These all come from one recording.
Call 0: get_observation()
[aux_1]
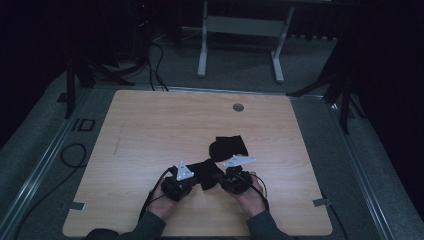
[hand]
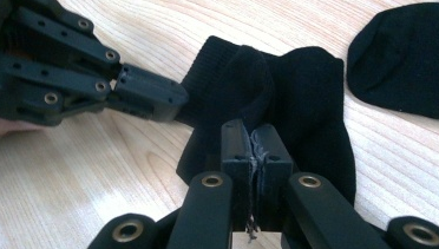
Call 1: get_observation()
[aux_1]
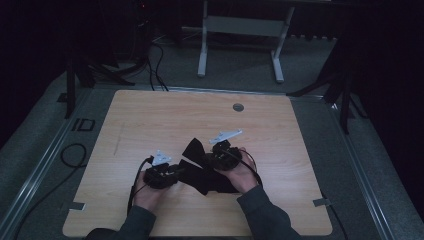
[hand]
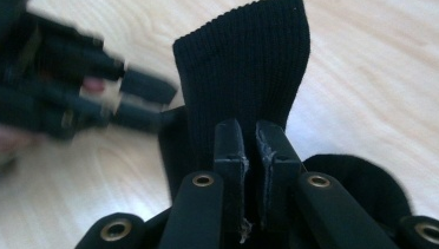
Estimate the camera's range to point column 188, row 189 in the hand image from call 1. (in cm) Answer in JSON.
{"result_cm": 6.8}
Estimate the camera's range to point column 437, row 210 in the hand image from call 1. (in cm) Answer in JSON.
{"result_cm": 17.4}
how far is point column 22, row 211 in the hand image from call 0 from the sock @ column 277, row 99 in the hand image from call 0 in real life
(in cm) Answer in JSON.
{"result_cm": 17.9}
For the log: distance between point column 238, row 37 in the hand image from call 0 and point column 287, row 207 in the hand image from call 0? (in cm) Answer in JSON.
{"result_cm": 15.9}
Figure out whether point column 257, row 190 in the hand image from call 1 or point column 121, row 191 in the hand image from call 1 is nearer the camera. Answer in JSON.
{"result": "point column 257, row 190 in the hand image from call 1"}
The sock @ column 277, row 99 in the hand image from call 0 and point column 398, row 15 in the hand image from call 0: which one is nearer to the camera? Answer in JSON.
{"result": "sock @ column 277, row 99 in the hand image from call 0"}
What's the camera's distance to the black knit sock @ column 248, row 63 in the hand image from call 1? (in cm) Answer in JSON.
{"result_cm": 10.3}
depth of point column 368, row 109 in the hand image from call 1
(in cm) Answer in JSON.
{"result_cm": 21.4}
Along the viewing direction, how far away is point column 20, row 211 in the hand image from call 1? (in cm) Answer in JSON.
{"result_cm": 21.4}
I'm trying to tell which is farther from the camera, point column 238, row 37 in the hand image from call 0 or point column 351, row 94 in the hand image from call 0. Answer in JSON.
{"result": "point column 238, row 37 in the hand image from call 0"}
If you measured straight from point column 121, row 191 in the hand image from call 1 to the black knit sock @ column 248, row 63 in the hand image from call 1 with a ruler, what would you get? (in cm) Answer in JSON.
{"result_cm": 16.2}
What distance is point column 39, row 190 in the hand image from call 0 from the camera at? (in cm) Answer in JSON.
{"result_cm": 17.3}
